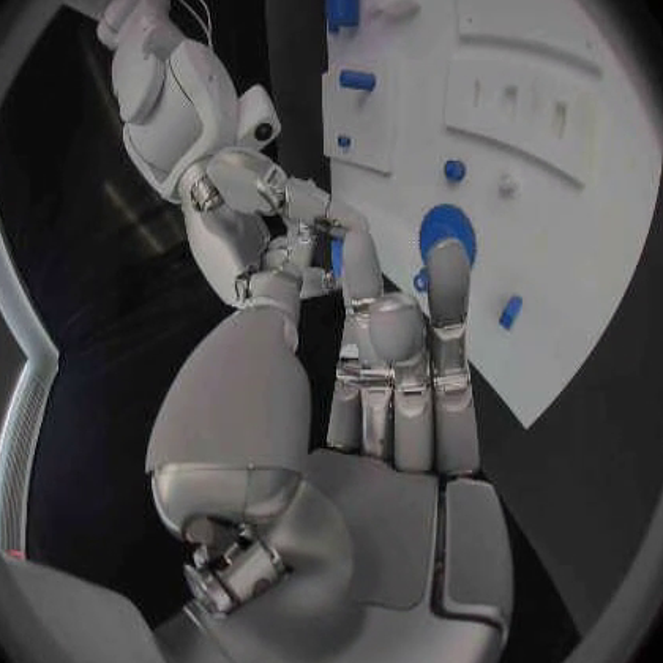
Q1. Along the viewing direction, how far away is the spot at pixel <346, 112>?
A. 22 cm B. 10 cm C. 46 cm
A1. A. 22 cm

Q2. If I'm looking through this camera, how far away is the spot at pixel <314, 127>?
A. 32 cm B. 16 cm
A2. A. 32 cm

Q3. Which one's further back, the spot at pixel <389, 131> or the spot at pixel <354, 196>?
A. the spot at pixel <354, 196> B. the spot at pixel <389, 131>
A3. A. the spot at pixel <354, 196>

